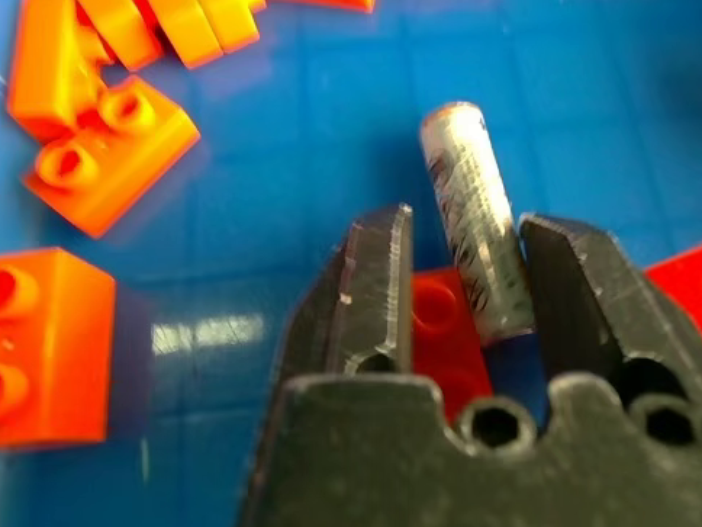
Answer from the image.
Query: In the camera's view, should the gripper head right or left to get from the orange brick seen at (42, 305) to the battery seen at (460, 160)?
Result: right
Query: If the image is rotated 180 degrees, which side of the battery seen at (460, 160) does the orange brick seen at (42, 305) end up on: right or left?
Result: right
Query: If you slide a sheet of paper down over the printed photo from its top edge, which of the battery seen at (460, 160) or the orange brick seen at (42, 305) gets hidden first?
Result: the battery
